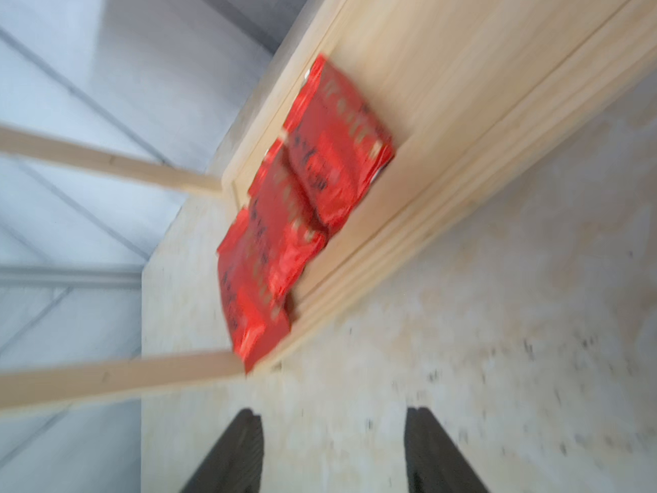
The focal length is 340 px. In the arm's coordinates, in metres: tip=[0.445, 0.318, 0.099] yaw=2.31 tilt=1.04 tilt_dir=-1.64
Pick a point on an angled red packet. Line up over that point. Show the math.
Angled red packet: at (340, 148)
Where the gripper would land: (486, 374)
Offset right in the image: about -0.047 m
Offset up in the image: about 0.101 m
Image right, in the arm's axes = (cos(yaw), sin(yaw)) = (cos(2.31), sin(2.31)) = (-0.674, 0.739)
Image up, in the arm's axes = (-sin(yaw), cos(yaw)) = (-0.739, -0.674)
Move = offset right * image right + offset up * image up = -0.047 * (-0.674, 0.739) + 0.101 * (-0.739, -0.674) = (-0.043, -0.103) m
Target = tip + move = (0.445, 0.318) + (-0.043, -0.103) = (0.402, 0.215) m
Distance to move = sqrt((-0.043)^2 + (-0.103)^2) = 0.112 m
Lined up before the move (within 0.02 m)? 0.112 >= 0.02, so no
